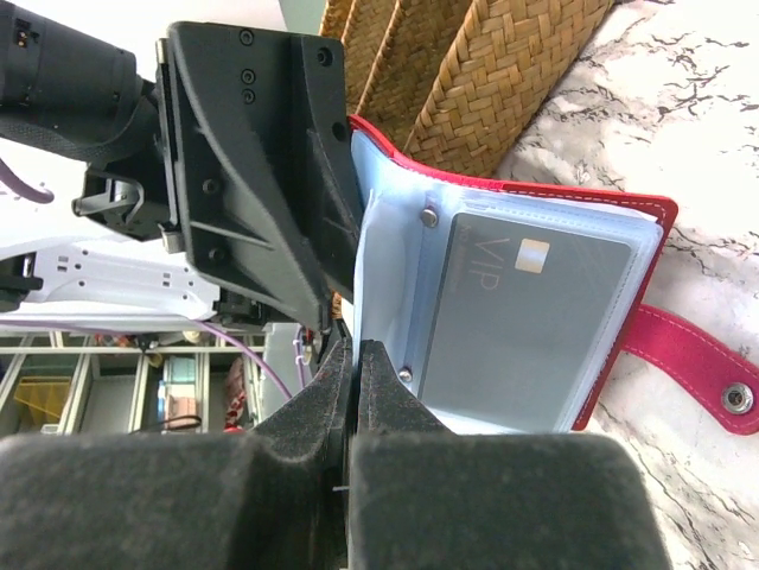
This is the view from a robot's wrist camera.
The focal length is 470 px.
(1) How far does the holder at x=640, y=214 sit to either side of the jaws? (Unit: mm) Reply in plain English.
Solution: The off-center distance of the holder at x=640, y=214 from the gripper centerline is 82 mm right.
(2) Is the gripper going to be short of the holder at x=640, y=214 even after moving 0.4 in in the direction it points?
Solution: yep
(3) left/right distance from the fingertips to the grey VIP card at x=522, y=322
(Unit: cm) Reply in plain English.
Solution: The TCP must translate sideways to align with the grey VIP card at x=522, y=322, by 5.0 cm right.
